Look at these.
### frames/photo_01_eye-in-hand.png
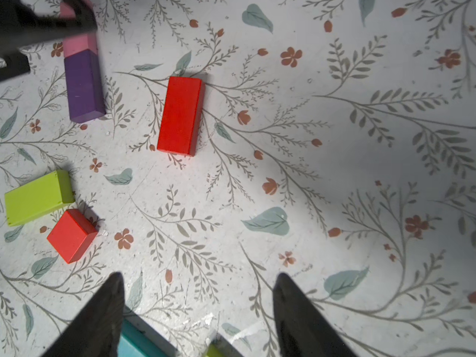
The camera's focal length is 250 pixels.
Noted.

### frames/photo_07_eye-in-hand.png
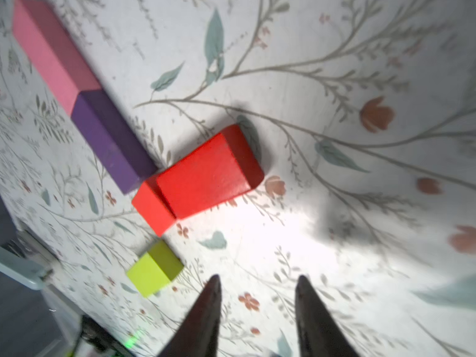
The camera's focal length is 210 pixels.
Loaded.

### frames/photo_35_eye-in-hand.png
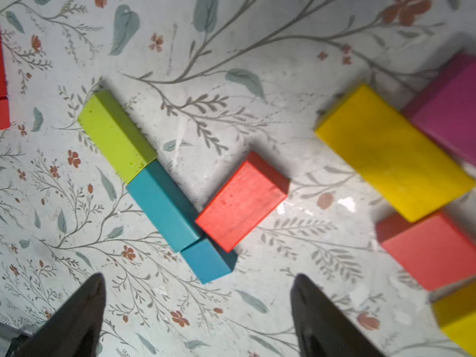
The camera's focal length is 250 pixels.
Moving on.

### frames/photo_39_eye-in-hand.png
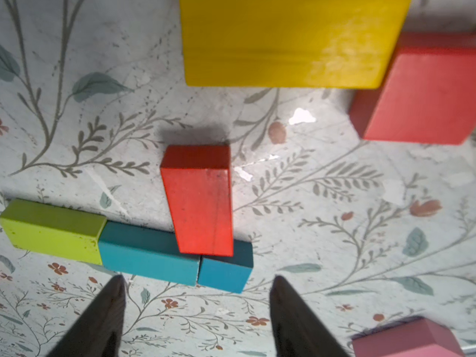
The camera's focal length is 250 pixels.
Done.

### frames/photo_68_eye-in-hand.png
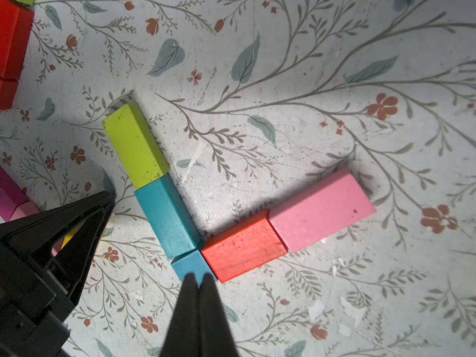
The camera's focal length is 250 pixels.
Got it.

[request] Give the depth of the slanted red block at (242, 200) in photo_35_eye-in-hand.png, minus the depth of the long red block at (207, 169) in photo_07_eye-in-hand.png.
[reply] 2.0 in
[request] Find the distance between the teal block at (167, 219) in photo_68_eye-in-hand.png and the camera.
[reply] 7.9 in
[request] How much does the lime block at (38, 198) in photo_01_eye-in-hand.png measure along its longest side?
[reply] 2.5 in
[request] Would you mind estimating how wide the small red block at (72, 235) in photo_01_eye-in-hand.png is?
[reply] 1.3 in
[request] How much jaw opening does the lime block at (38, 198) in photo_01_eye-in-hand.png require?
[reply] 1.3 in
